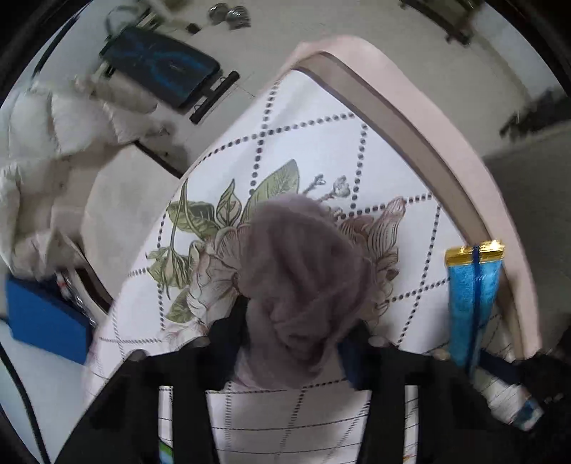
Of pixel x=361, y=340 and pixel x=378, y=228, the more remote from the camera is pixel x=378, y=228.
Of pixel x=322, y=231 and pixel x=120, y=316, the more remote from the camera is pixel x=120, y=316.
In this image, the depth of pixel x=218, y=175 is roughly 10.9 cm.
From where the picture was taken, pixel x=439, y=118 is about 9.2 cm away.
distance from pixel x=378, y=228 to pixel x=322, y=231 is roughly 3.7 cm
